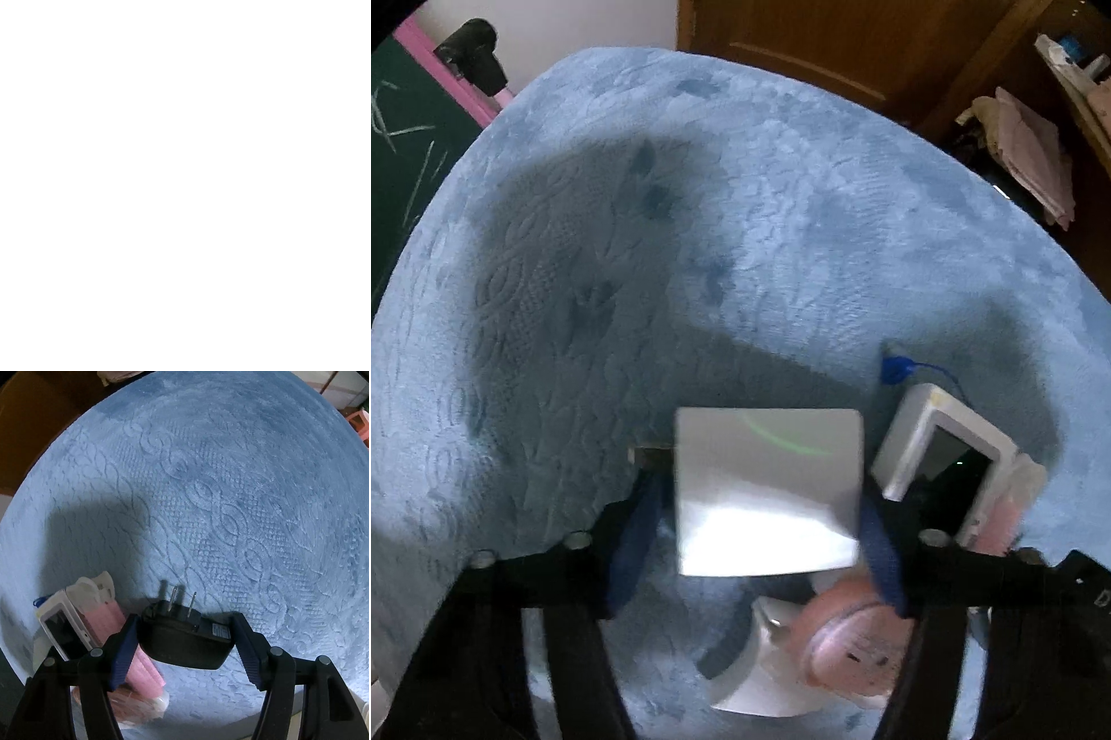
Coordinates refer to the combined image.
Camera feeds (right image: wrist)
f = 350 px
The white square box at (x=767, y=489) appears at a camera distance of 3.8 inches.
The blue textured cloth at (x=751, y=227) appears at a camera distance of 5.4 inches.
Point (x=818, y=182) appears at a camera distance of 5.7 inches.
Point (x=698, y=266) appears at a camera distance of 5.2 inches.
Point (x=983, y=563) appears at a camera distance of 2.3 inches.
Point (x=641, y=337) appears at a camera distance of 4.9 inches.
